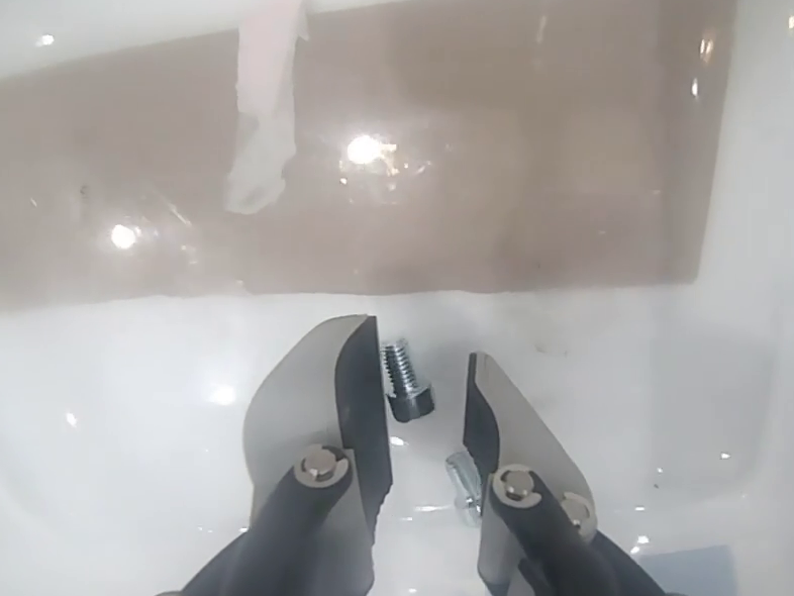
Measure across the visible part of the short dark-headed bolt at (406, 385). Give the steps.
True size ≈ 2.1 cm
Edge pixels: (392, 343), (417, 418)
Size in pixels = √((417 − 392)² + (418 − 343)²) = 79 px
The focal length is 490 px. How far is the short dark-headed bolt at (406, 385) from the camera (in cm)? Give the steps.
Distance = focal length × true size / size in pixels = 490 × 2.1 / 79 = 13.0 cm
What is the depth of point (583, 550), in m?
0.080
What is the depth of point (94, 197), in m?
0.126
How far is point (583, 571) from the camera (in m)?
0.076
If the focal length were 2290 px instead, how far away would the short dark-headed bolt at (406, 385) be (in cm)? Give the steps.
Distance = focal length × true size / size in pixels = 2290 × 2.1 / 79 = 60.9 cm
